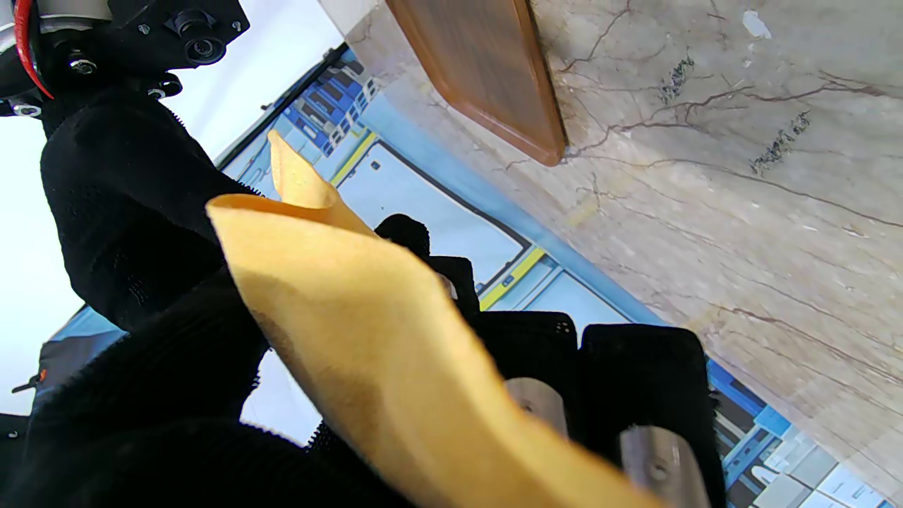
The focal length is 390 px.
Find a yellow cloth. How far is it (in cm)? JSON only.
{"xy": [374, 341], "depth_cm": 7.4}
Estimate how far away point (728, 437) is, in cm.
39.0
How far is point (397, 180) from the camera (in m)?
0.809
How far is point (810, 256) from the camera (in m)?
0.197
